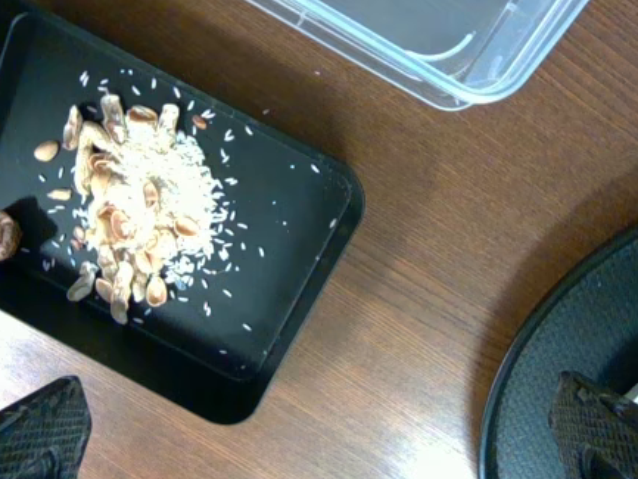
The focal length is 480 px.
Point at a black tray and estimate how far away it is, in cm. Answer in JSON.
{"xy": [13, 55], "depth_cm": 30.8}
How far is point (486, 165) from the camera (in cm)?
29.7
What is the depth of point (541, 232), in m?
0.302
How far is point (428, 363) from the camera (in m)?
0.327
